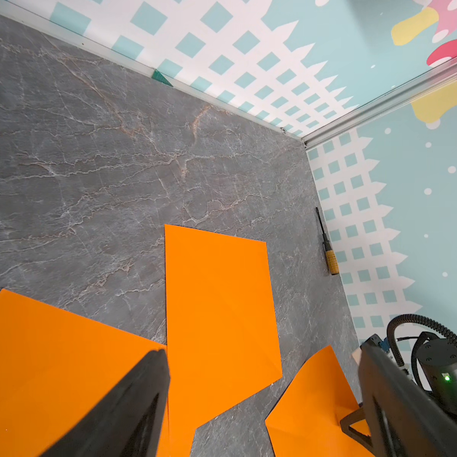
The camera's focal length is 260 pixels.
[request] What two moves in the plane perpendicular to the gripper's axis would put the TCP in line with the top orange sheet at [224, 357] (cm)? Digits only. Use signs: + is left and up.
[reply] +4.2, -18.0
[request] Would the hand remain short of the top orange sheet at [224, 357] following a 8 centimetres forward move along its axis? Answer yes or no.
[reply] Yes.
